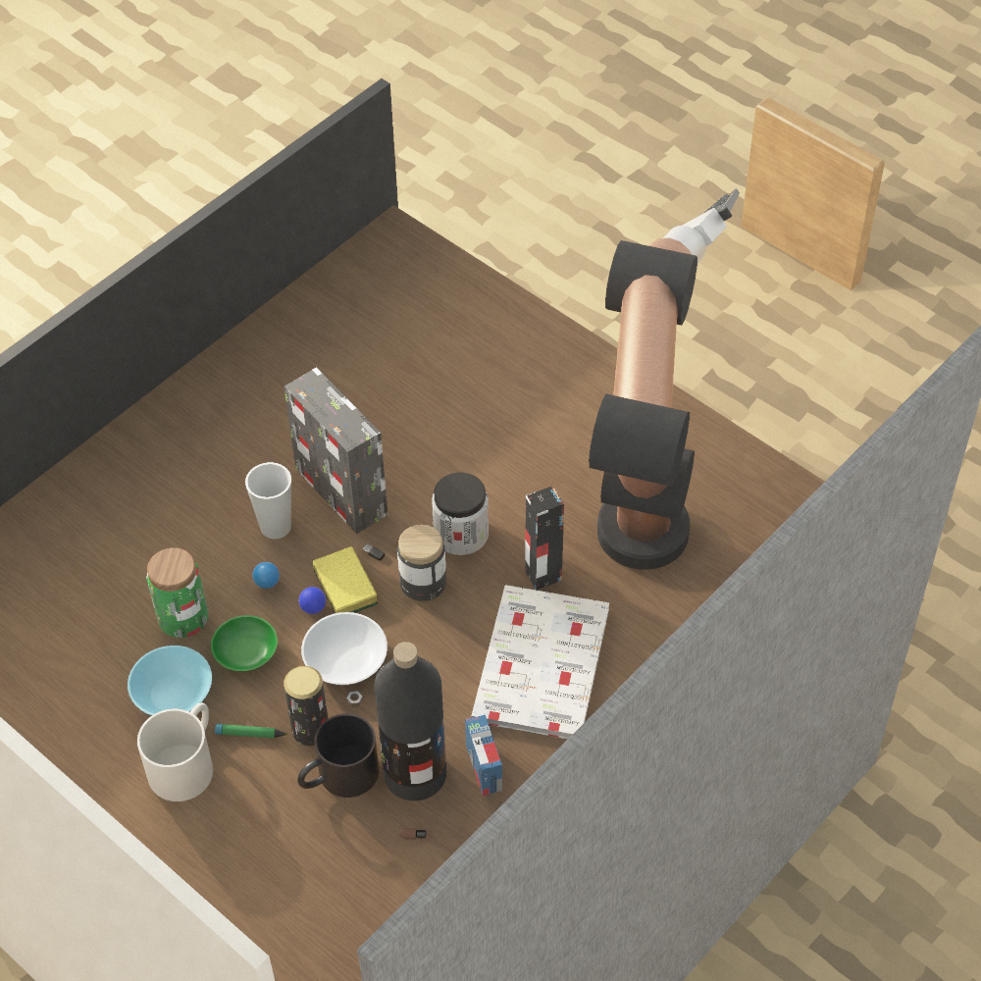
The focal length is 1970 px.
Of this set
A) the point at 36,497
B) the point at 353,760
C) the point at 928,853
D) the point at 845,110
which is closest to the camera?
the point at 353,760

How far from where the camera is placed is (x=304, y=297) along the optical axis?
3.317 meters

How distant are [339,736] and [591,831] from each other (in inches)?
19.25

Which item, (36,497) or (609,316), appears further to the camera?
(609,316)

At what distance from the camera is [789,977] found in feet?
10.699

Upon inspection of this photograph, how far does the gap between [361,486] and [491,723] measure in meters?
0.411

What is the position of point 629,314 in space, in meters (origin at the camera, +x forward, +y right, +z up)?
(2.845, 0.200, 0.254)

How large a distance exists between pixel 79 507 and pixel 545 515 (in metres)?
0.753

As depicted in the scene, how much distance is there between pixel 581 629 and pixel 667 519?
21.4 cm

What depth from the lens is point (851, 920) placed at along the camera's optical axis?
332.2cm

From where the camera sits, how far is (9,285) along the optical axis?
13.906 ft

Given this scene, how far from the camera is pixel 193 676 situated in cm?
285.2

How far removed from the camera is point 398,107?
4.572 m

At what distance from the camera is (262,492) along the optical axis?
2.992m

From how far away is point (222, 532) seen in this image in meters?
3.020

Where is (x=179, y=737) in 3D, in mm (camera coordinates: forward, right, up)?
(2772, -437, -346)

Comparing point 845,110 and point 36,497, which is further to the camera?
point 845,110
